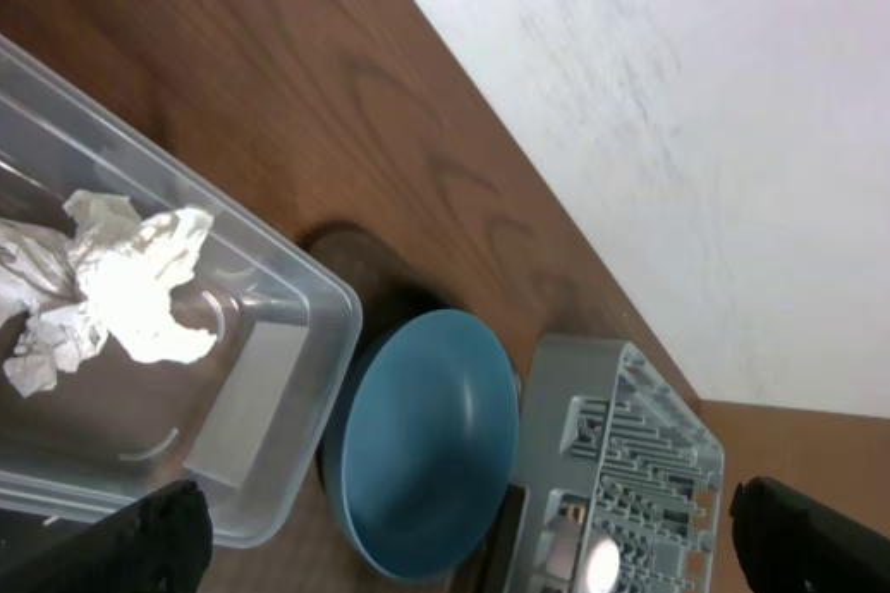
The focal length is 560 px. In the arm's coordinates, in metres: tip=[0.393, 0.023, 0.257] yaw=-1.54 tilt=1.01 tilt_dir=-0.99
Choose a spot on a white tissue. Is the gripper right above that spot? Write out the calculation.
White tissue: at (0, 267)
Spot straight below the gripper: (1, 380)
Offset right in the picture ~ -0.010 m
Offset up in the picture ~ 0.049 m
Picture right, in the arm's axes = (cos(yaw), sin(yaw)) = (cos(-1.54), sin(-1.54)) = (0.031, -1.000)
Picture up, in the arm's axes = (-sin(yaw), cos(yaw)) = (1.000, 0.031)
Move = offset right * picture right + offset up * picture up = -0.010 * (0.031, -1.000) + 0.049 * (1.000, 0.031) = (0.049, 0.012) m
New position = tip + move = (0.393, 0.023) + (0.049, 0.012) = (0.442, 0.035) m
Length of the move = sqrt(0.049**2 + 0.012**2) = 0.050 m
Lined up (within 0.02 m)? 0.050 >= 0.02, so no
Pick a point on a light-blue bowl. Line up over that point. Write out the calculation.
Light-blue bowl: at (420, 444)
Spot straight below the gripper: (1, 380)
Offset right in the picture ~ 0.282 m
Offset up in the picture ~ -0.079 m
Picture right, in the arm's axes = (cos(yaw), sin(yaw)) = (cos(-1.54), sin(-1.54)) = (0.031, -1.000)
Picture up, in the arm's axes = (-sin(yaw), cos(yaw)) = (1.000, 0.031)
Move = offset right * picture right + offset up * picture up = 0.282 * (0.031, -1.000) + (-0.079) * (1.000, 0.031) = (-0.070, -0.284) m
New position = tip + move = (0.393, 0.023) + (-0.070, -0.284) = (0.323, -0.261) m
Length of the move = sqrt((-0.070)**2 + (-0.284)**2) = 0.292 m
Lined up before moving (within 0.02 m)? 0.292 >= 0.02, so no
